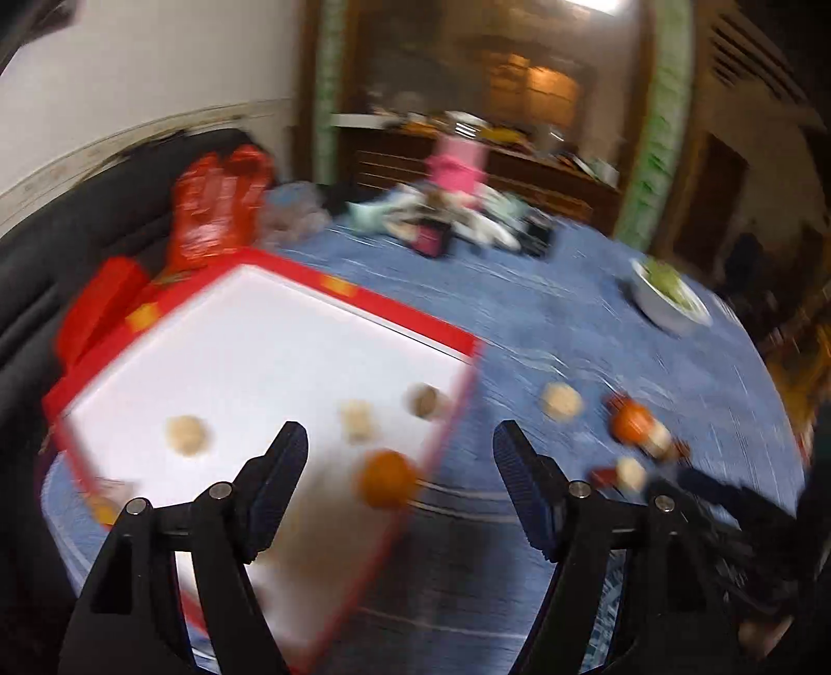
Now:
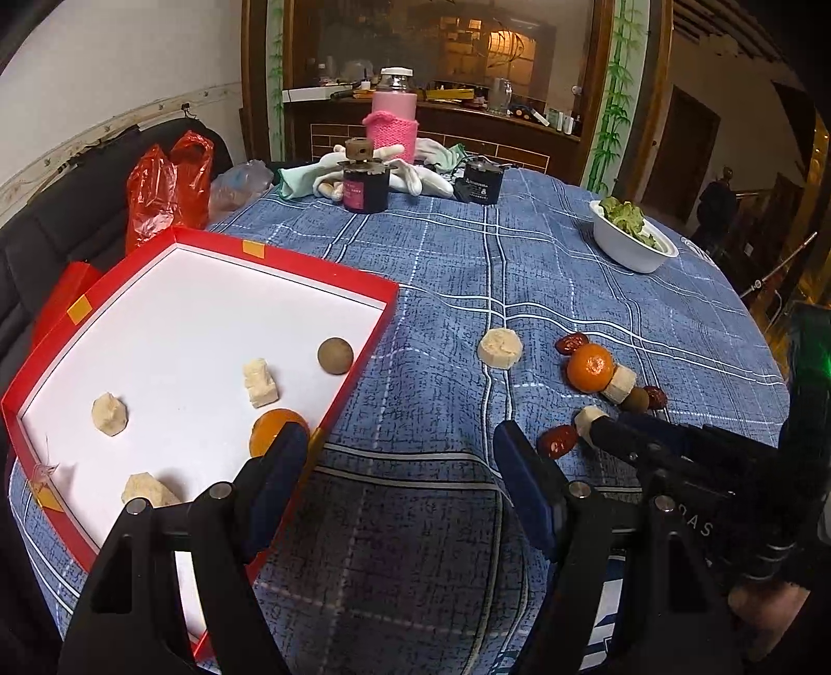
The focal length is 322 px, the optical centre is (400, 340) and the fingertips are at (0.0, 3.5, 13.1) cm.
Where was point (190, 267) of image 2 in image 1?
[266, 293]
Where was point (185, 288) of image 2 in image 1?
[262, 314]
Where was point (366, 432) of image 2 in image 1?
[452, 472]
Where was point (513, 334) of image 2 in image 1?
[570, 390]
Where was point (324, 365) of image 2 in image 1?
[415, 409]
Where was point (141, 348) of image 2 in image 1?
[218, 370]
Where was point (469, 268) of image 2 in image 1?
[533, 325]
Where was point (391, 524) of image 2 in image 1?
[474, 551]
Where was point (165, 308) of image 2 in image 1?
[242, 333]
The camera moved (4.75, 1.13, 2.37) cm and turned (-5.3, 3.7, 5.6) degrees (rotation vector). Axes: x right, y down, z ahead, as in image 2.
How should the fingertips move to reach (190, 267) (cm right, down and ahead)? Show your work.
Same point in image 1: (266, 293)
Lens distortion: too large to triangulate
Estimated depth ≈ 25.9 cm
Right of the camera ≈ -20.5 cm
Down from the camera ≈ -7.2 cm
Offset = (right, down, depth) − fingertips = (-20.5, -7.2, 25.9) − (0.0, 3.5, 13.1) = (-20.5, -10.7, 12.8) cm
Between the fingers? no
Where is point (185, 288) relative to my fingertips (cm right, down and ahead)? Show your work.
Same point in image 1: (262, 314)
Lens distortion: too large to triangulate
Estimated depth ≈ 23.9 cm
Right of the camera ≈ -19.4 cm
Down from the camera ≈ -4.7 cm
Offset = (right, down, depth) − fingertips = (-19.4, -4.7, 23.9) − (0.0, 3.5, 13.1) = (-19.4, -8.2, 10.8) cm
Between the fingers? no
